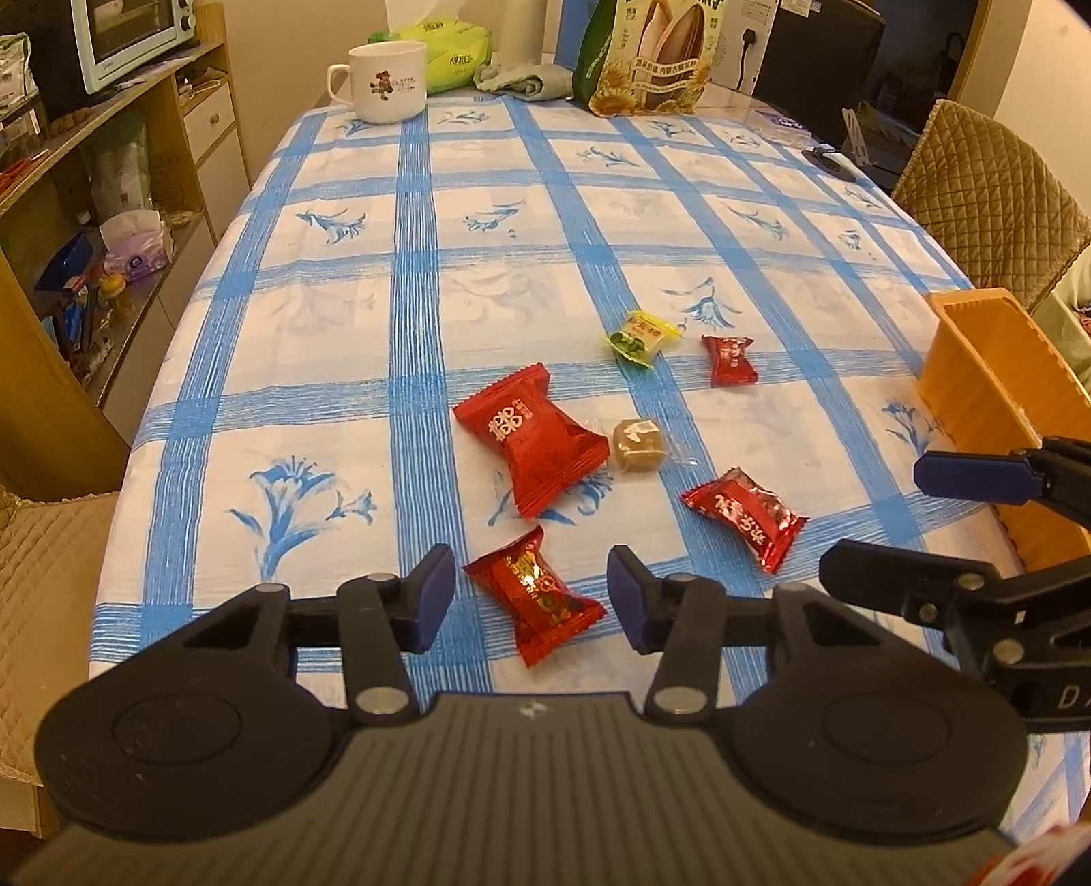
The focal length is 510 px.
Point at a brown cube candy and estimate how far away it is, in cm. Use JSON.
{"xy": [638, 446], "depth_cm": 21.8}
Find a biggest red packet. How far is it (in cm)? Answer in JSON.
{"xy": [531, 436], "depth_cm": 20.3}
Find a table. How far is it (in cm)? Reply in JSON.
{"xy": [476, 225], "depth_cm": 33.3}
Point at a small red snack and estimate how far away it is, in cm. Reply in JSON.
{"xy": [534, 596], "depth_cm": 17.1}
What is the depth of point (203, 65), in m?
0.78
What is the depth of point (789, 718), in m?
0.05
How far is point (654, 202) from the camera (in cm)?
38.1
